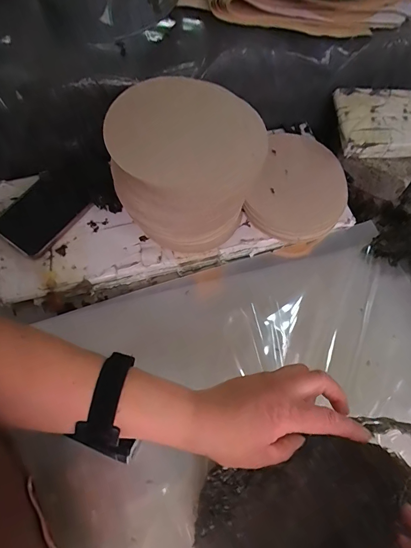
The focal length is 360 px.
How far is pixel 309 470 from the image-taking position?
1.047ft

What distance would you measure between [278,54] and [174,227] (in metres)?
0.262

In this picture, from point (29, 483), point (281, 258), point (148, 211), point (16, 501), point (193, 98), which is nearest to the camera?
point (16, 501)

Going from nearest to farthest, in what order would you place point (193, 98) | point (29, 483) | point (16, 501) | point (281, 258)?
point (16, 501) → point (29, 483) → point (193, 98) → point (281, 258)

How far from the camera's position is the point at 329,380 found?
1.026ft

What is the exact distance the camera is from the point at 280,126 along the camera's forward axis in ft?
1.742

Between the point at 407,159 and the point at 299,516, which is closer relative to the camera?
the point at 299,516

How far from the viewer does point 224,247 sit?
46.3 cm

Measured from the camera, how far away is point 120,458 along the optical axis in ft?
1.109

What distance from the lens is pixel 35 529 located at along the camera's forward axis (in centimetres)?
26.3

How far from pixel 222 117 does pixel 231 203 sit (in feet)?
0.394

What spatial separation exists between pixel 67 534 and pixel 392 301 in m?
0.457

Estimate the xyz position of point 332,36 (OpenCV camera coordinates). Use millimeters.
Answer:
(159, -298, 457)

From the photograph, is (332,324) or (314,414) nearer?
(314,414)

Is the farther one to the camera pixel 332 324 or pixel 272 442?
pixel 332 324

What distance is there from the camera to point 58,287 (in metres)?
0.434

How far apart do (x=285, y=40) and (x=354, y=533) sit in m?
0.522

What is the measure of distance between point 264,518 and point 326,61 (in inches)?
20.82

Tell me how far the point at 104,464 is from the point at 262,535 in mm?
199

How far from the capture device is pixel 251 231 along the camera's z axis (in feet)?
1.543

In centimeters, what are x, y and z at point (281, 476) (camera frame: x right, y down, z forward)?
(6.6, 17.7, 31.8)

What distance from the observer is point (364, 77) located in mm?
507

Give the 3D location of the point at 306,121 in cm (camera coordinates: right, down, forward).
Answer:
(14.9, -22.5, 53.9)
